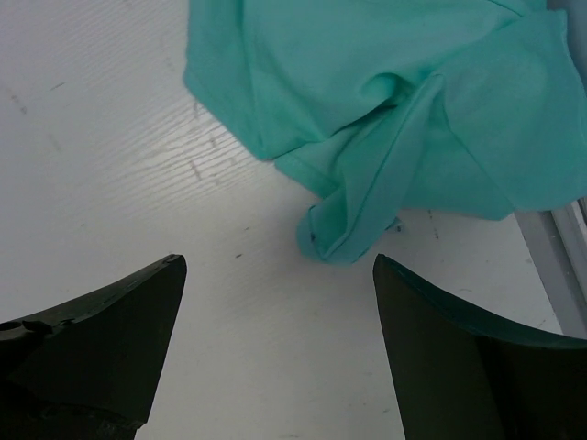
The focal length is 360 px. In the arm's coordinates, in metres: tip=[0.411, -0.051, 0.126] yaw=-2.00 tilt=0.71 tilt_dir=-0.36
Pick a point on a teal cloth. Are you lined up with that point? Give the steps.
Teal cloth: at (390, 104)
Going straight down, the gripper lands at: (294, 221)
Offset right in the image ≈ 0.058 m
Offset up in the image ≈ 0.077 m
Image right, in the arm's axes = (cos(yaw), sin(yaw)) = (cos(-2.00), sin(-2.00)) = (-0.416, -0.909)
Image up, in the arm's axes = (-sin(yaw), cos(yaw)) = (0.909, -0.416)
Move = offset right × image right + offset up × image up = 0.058 × (-0.416, -0.909) + 0.077 × (0.909, -0.416) = (0.046, -0.085) m
Target = tip + move = (0.411, -0.051) + (0.046, -0.085) = (0.457, -0.136) m
Distance to move = √(0.046² + (-0.085)²) = 0.097 m
Lined up (within 0.02 m)? 0.097 ≥ 0.02, so no
